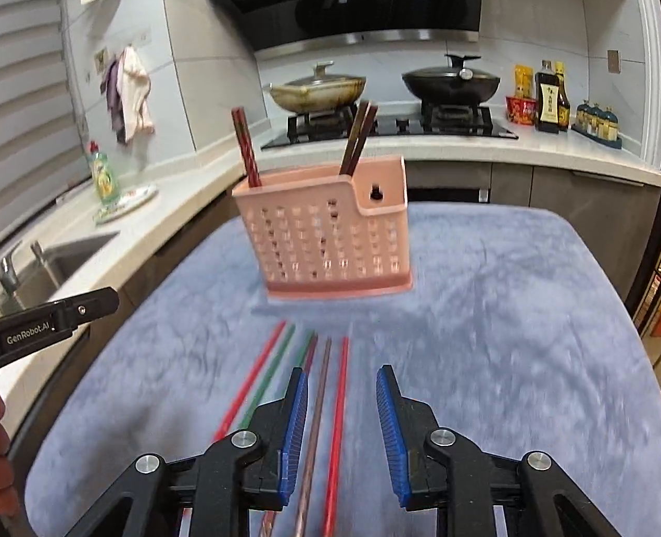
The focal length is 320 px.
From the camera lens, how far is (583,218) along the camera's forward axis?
2.363ft

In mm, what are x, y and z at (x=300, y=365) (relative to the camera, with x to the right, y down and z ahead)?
(-30, 94, 305)

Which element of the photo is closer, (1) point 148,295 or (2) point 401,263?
(2) point 401,263

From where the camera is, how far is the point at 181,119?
80.5cm

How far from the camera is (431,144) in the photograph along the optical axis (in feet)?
2.395

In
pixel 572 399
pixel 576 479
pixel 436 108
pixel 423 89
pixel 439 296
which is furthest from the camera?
pixel 436 108

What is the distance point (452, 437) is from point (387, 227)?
27.3cm

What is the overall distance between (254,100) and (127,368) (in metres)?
1.199

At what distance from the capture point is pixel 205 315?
0.405 m

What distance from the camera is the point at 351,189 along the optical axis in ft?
1.010

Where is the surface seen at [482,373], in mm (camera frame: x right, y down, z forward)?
(136, 92, 255)

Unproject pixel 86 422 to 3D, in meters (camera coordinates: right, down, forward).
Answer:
(-0.297, 0.174, 0.270)

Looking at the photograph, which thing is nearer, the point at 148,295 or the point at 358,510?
the point at 358,510

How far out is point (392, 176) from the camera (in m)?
0.346

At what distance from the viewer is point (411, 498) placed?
58mm

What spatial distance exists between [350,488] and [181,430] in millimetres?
171

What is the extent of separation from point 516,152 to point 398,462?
82.8 centimetres

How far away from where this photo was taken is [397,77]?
1.127 meters

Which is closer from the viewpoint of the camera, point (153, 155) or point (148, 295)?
point (148, 295)

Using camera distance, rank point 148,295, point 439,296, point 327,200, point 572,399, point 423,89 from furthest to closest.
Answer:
point 423,89 → point 148,295 → point 439,296 → point 327,200 → point 572,399

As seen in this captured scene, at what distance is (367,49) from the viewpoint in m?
1.081

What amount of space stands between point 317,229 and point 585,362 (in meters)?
0.312

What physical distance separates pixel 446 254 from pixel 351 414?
0.263m
